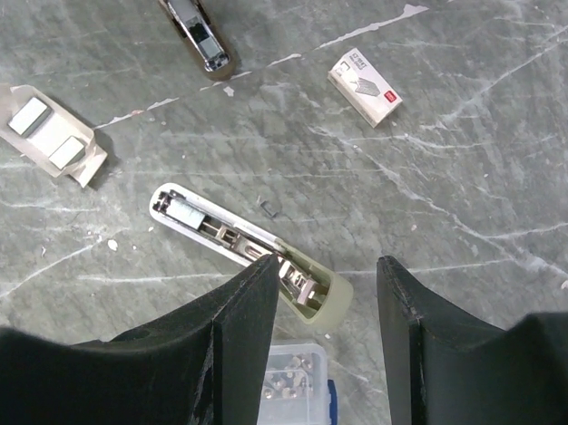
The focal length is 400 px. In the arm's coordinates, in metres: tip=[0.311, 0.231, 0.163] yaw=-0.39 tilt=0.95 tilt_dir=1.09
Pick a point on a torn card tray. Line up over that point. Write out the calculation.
Torn card tray: pixel (32, 121)
Going straight down, the gripper lands at: (312, 254)
Offset right in the image: about -0.198 m
Offset up in the image: about 0.095 m
Image right, in the arm's axes = (cos(yaw), sin(yaw)) = (cos(-0.39), sin(-0.39)) = (0.925, -0.380)
Image up, in the arm's axes = (-sin(yaw), cos(yaw)) = (0.380, 0.925)
Move = offset right * image right + offset up * image up = -0.198 * (0.925, -0.380) + 0.095 * (0.380, 0.925) = (-0.147, 0.163) m
Goal = tip + move = (0.311, 0.231) + (-0.147, 0.163) = (0.164, 0.394) m
Length of the move = sqrt((-0.147)^2 + 0.163^2) = 0.219 m
Lined up to begin with (within 0.02 m)? 0.219 >= 0.02, so no
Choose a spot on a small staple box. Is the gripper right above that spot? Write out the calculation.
Small staple box: pixel (356, 77)
Going straight down, the gripper lands at: (312, 254)
Offset right in the image: about 0.032 m
Offset up in the image: about 0.131 m
Image right, in the arm's axes = (cos(yaw), sin(yaw)) = (cos(-0.39), sin(-0.39)) = (0.925, -0.380)
Image up, in the arm's axes = (-sin(yaw), cos(yaw)) = (0.380, 0.925)
Move = offset right * image right + offset up * image up = 0.032 * (0.925, -0.380) + 0.131 * (0.380, 0.925) = (0.079, 0.109) m
Goal = tip + move = (0.311, 0.231) + (0.079, 0.109) = (0.390, 0.340) m
Length of the move = sqrt(0.079^2 + 0.109^2) = 0.135 m
Lined up (within 0.02 m)? 0.135 >= 0.02, so no
